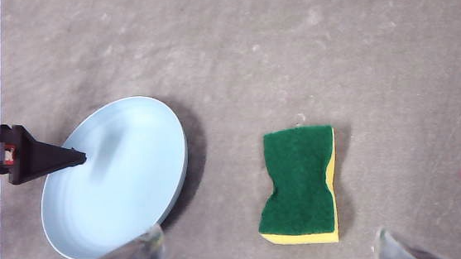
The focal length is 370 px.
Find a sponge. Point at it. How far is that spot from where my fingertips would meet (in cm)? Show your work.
Where the fingertips would meet: pixel (274, 255), depth ≈ 12.3 cm
Sponge: pixel (299, 214), depth ≈ 31.1 cm
Ahead = object depth − fingertip depth = 31.1 − 12.3 = 18.8 cm
Right of the fingertips ≈ 2.2 cm
Down from the fingertips ≈ 1.1 cm
Total distance = √(ahead² + right² + down²) = √(18.8² + 2.2² + 1.1²) = 19.0 cm
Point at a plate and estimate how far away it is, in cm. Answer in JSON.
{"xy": [102, 202], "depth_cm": 44.6}
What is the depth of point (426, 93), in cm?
34.3
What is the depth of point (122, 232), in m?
0.415
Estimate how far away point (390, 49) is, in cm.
37.6
